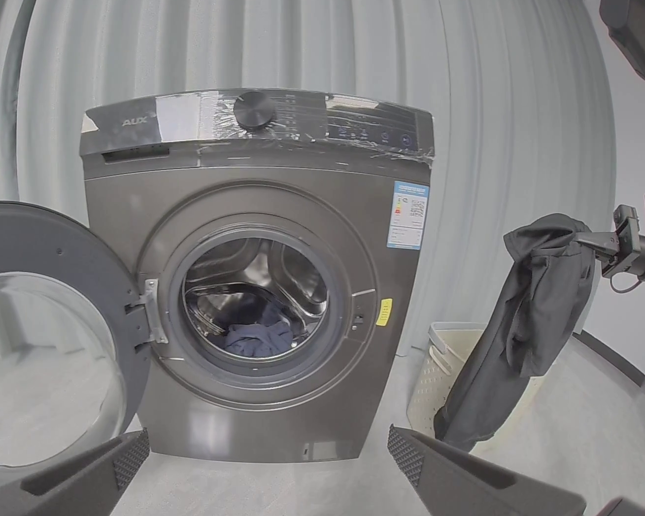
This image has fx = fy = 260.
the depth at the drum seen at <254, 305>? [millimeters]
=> 795
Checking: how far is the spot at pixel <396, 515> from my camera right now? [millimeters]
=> 445
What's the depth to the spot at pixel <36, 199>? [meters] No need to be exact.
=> 0.63
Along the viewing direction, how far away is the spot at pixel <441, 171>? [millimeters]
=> 1010
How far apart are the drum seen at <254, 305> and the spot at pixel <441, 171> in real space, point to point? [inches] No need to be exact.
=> 35
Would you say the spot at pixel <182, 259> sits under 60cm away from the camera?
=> Yes.
